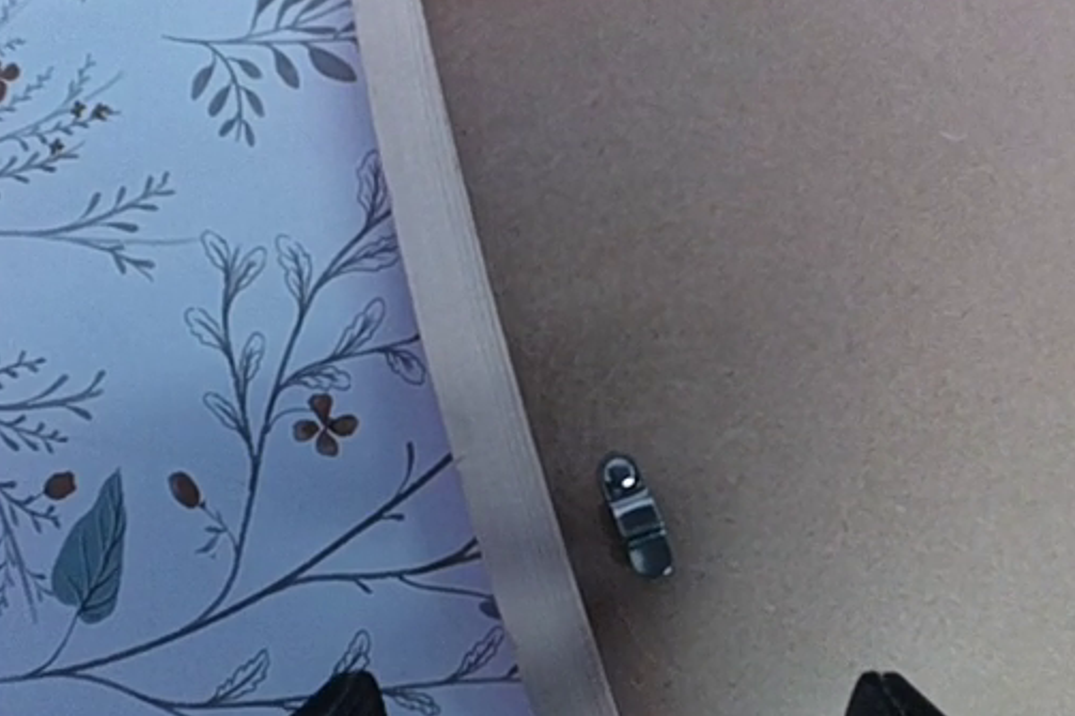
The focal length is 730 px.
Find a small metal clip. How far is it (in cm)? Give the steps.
Pixel: (637, 522)
Endpoints: (610, 454), (661, 576)
Span in pixels = sqrt((661 - 610)**2 + (576 - 454)**2) = 132 px
Actual span ~ 2.5 cm
Distance from the camera = focal length * actual span / span in pixels = 730 * 2.5 / 132 = 13.8 cm
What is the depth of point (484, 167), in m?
0.138
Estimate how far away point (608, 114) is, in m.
0.145
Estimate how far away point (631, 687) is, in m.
0.128
